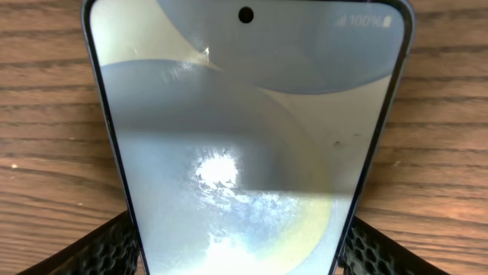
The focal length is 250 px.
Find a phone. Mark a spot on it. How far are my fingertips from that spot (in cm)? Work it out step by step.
Where the fingertips would meet: at (242, 225), depth ~ 9.5 cm
Phone: at (248, 84), depth ~ 6.2 cm
Ahead = object depth - fingertip depth = 6.2 - 9.5 = -3.3 cm
Right of the fingertips ~ 0.2 cm
Down from the fingertips ~ -4.7 cm
Distance = sqrt(ahead**2 + right**2 + down**2) = sqrt((-3.3)**2 + 0.2**2 + (-4.7)**2) = 5.7 cm
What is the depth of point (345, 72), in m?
0.060
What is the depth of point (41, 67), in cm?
7.3
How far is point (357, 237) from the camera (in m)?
0.082
